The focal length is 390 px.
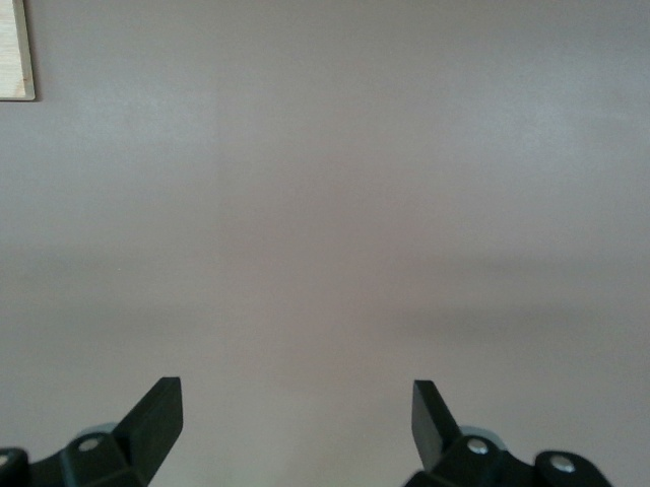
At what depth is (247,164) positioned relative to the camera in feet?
1.676

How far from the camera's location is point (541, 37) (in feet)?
1.572

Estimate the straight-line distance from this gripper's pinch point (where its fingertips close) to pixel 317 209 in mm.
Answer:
373

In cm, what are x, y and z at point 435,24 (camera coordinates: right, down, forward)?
(13.2, -27.0, 47.7)

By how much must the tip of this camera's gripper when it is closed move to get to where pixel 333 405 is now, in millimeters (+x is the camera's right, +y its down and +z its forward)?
(20, 176, 412)

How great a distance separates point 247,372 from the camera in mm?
567

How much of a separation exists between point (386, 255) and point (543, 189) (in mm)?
224

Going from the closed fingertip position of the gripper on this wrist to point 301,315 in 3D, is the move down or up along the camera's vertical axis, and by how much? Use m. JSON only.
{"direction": "down", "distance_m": 0.038}

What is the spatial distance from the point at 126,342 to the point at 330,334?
11.52 inches

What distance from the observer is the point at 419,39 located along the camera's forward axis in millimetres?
481

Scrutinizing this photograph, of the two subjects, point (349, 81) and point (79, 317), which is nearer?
point (349, 81)

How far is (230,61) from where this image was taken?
0.487 metres

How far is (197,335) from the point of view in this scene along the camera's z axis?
55.6cm

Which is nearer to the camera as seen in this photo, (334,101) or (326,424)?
(334,101)

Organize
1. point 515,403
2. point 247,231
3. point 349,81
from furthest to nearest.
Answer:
1. point 515,403
2. point 247,231
3. point 349,81

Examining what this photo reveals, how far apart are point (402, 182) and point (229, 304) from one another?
29.0cm

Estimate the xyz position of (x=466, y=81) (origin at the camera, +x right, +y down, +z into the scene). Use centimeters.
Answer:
(17.4, -20.5, 49.0)

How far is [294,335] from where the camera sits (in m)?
0.555

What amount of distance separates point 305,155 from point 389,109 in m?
0.122

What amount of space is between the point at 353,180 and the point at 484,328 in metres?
0.278

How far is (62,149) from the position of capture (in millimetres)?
509

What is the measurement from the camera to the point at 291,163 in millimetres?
510

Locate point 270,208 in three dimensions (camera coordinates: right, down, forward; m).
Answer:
(-0.075, -0.049, 0.522)

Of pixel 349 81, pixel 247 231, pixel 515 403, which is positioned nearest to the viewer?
pixel 349 81

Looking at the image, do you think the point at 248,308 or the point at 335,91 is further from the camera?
the point at 248,308

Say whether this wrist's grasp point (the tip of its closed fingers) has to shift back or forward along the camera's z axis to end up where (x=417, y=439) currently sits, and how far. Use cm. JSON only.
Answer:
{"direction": "back", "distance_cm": 2.8}

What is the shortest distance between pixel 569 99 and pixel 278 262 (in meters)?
0.428
